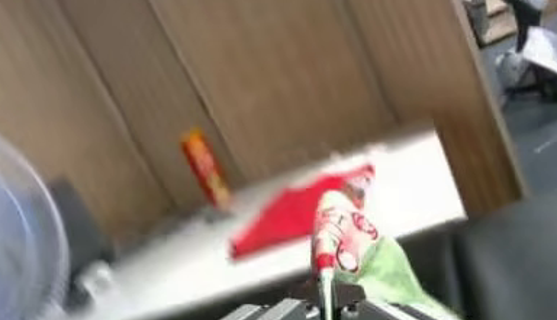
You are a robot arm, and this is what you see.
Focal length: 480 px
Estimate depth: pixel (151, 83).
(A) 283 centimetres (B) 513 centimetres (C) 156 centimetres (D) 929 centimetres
C
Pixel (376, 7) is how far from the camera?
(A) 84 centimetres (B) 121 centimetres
B
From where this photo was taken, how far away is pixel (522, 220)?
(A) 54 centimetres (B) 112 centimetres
A
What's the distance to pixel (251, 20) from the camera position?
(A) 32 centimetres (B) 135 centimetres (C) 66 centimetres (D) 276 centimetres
B
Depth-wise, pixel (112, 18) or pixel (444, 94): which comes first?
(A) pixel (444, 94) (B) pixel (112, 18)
A
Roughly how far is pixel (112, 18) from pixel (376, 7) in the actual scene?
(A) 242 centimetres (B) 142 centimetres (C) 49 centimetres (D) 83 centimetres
D
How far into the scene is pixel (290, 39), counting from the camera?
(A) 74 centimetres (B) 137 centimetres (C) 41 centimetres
B
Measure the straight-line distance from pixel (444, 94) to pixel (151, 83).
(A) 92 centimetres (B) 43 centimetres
A
